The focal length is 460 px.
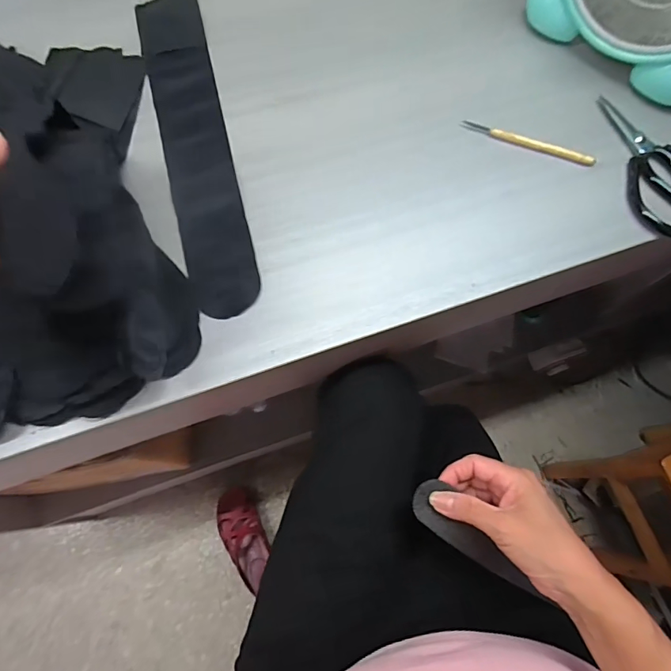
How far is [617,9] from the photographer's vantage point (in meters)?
0.513

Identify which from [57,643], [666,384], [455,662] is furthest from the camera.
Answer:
[666,384]

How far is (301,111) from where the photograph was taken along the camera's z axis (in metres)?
0.505

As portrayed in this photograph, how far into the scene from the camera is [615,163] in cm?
48.3

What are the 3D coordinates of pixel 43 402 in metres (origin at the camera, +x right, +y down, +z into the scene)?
(-0.246, 0.056, 0.385)

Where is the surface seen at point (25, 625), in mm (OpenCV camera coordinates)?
(-672, 629, 993)

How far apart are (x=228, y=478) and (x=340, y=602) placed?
707 mm

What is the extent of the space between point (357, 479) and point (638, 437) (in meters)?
0.981

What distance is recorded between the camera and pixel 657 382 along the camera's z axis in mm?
1168

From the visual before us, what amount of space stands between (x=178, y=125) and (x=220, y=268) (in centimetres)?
18.2

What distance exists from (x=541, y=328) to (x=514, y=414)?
244mm

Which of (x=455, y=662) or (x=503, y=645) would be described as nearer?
(x=455, y=662)

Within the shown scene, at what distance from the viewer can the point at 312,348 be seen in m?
0.434

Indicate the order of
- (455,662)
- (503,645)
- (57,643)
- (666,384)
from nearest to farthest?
(455,662), (503,645), (57,643), (666,384)

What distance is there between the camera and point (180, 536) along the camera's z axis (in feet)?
3.392

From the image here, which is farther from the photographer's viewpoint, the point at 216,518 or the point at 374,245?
the point at 216,518

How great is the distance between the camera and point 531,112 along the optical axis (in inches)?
19.85

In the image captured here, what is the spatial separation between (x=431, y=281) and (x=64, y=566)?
1.076 meters

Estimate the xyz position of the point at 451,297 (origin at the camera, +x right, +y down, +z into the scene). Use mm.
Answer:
(112, -36, 443)

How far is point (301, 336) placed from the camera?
0.436 meters

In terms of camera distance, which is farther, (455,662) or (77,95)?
(77,95)

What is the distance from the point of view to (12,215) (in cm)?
30.9

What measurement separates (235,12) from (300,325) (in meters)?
0.403
